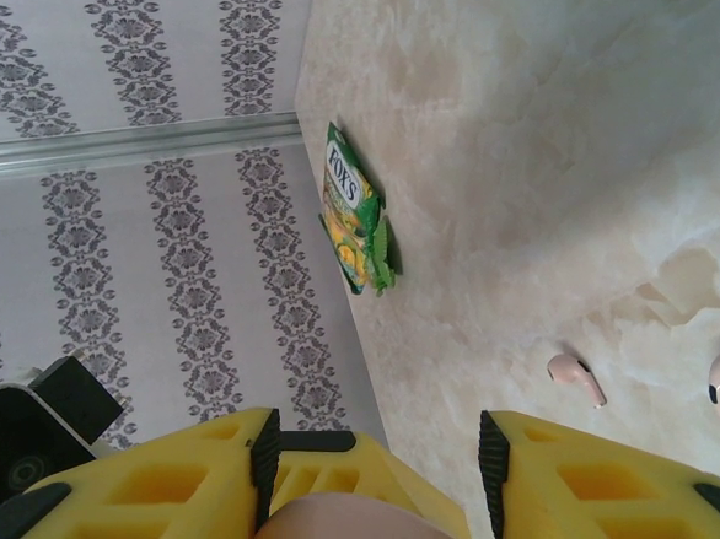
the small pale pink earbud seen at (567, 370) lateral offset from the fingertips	Right 0.096 metres
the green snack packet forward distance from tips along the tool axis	0.400 metres
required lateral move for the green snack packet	Left
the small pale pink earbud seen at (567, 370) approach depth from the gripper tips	0.129 metres
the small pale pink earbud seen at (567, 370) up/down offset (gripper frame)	Down 0.093 metres
